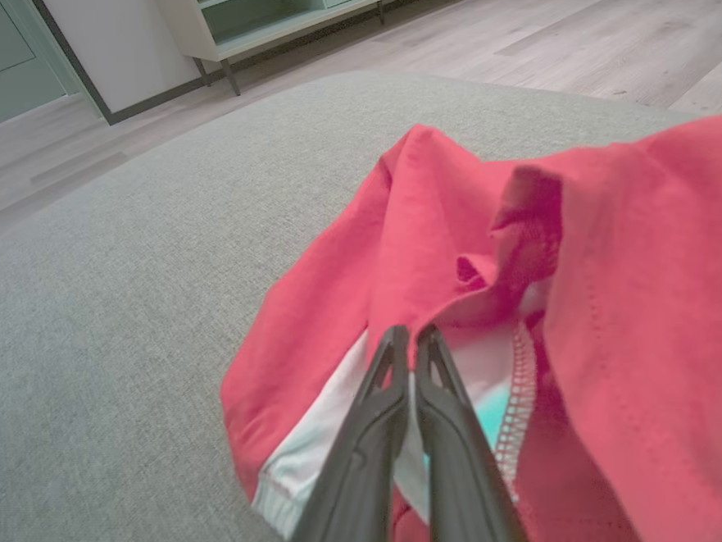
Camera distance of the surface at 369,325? about 11.6 cm
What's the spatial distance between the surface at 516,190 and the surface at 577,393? about 4.7 cm
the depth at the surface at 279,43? about 210.8 cm
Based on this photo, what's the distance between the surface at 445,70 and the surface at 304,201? about 148.7 cm
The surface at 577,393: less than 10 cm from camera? yes
